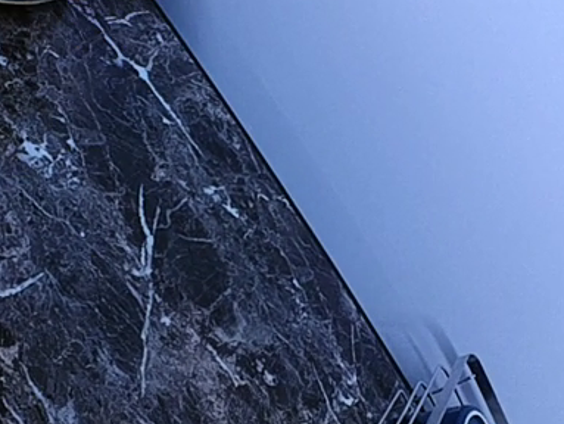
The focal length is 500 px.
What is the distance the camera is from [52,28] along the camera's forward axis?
0.401 m

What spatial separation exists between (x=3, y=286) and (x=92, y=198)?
0.104 metres

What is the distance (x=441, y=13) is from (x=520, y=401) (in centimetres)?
44.2

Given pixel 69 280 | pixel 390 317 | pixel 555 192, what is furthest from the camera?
pixel 390 317

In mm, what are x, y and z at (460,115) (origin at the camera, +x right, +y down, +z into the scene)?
(173, -92, 463)

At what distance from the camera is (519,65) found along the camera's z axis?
420 mm

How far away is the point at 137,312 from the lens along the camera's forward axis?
1.141 ft

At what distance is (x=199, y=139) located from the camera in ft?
1.583

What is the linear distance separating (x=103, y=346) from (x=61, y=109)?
0.193 metres

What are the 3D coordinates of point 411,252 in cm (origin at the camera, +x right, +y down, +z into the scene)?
(14.1, 4.4, 53.7)

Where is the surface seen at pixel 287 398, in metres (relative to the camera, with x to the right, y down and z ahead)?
(0.007, 0.161, 0.419)

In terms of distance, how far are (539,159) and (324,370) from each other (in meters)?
0.289

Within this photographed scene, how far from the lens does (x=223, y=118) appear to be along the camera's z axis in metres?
0.525

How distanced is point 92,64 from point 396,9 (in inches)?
11.47

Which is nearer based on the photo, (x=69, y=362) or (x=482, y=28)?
(x=69, y=362)

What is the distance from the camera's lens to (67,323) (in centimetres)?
30.3

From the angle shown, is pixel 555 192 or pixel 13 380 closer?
pixel 13 380

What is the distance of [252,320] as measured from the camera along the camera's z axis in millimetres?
429

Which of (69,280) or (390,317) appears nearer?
(69,280)

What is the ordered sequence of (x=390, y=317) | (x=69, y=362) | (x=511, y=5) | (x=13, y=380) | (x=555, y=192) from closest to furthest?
(x=13, y=380)
(x=69, y=362)
(x=511, y=5)
(x=555, y=192)
(x=390, y=317)

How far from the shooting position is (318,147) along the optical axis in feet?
1.786

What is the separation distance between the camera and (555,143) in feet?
1.405

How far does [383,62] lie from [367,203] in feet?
0.498
